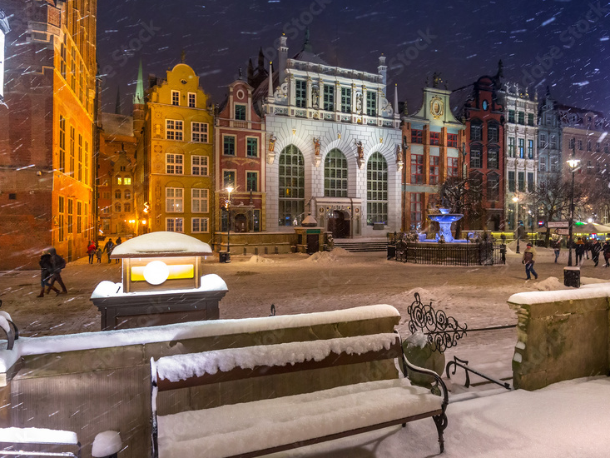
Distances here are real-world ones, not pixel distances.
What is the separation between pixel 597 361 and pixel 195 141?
111 ft

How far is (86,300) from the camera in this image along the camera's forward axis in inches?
536

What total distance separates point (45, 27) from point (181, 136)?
14.1m

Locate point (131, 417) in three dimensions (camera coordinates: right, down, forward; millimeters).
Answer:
(-1564, 1697, 3930)

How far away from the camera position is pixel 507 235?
39646 mm

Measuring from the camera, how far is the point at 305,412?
12.4 feet

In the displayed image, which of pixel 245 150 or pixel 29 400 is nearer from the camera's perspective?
pixel 29 400

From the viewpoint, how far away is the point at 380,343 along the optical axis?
4377 millimetres

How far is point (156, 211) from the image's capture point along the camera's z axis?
34383 mm

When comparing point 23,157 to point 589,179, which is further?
point 589,179

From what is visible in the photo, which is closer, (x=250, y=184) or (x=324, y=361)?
(x=324, y=361)

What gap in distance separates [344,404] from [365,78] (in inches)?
1600

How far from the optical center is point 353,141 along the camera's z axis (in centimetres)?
3978

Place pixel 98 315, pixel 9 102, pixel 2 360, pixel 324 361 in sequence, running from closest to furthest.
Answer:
pixel 2 360 < pixel 324 361 < pixel 98 315 < pixel 9 102

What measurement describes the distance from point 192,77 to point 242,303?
28046 millimetres

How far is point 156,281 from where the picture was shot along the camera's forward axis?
6.77 meters

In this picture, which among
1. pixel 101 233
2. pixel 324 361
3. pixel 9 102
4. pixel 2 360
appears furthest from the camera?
pixel 101 233

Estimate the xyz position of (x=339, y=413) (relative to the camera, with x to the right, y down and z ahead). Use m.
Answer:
(0.31, 1.60, 3.66)

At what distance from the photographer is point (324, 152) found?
3896 centimetres

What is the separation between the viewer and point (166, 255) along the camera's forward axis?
6.70 meters

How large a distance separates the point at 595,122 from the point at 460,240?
128 ft

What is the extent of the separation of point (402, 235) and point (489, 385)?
73.6ft

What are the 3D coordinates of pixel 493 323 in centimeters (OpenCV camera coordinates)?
(448, 223, 966)
